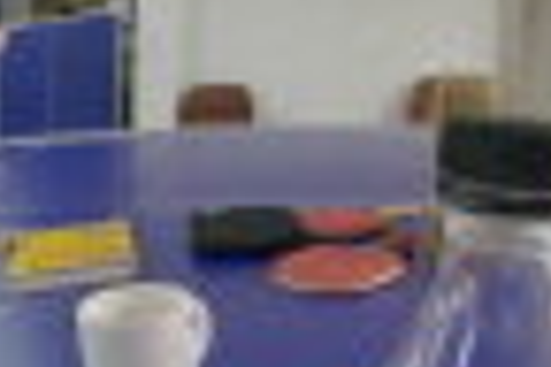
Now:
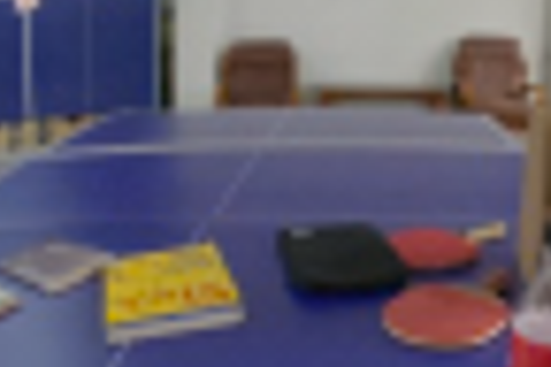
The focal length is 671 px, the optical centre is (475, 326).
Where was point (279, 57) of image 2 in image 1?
[237, 102]
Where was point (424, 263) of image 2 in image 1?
[328, 232]
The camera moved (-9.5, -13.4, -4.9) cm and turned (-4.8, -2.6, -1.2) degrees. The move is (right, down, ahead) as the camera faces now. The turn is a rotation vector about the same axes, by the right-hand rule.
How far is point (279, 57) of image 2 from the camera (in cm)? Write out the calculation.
In image 1: (237, 102)
Lens distortion: too large to triangulate
Depth by eye ≈ 531.1 cm
